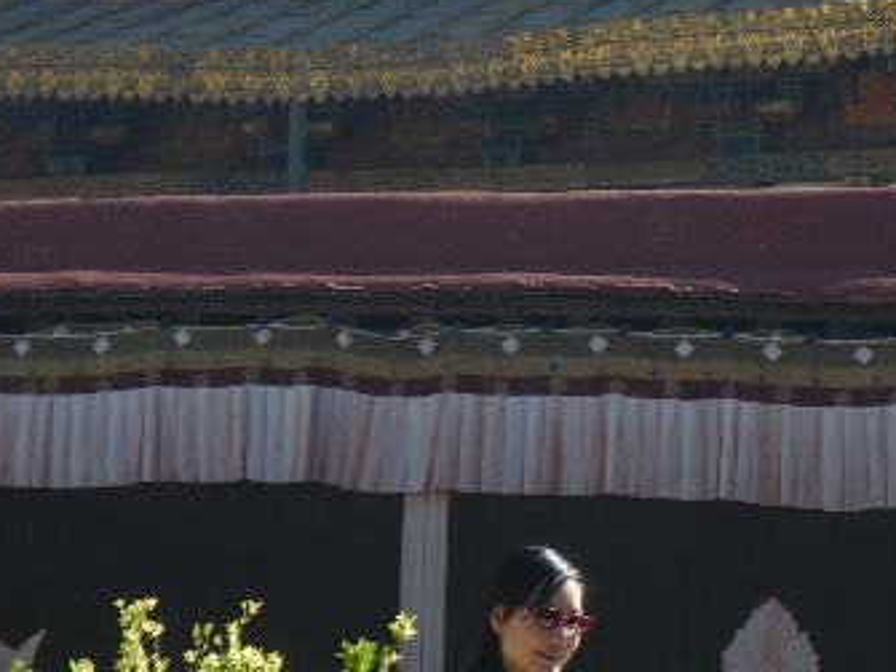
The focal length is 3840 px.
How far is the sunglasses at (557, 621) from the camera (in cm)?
639.5
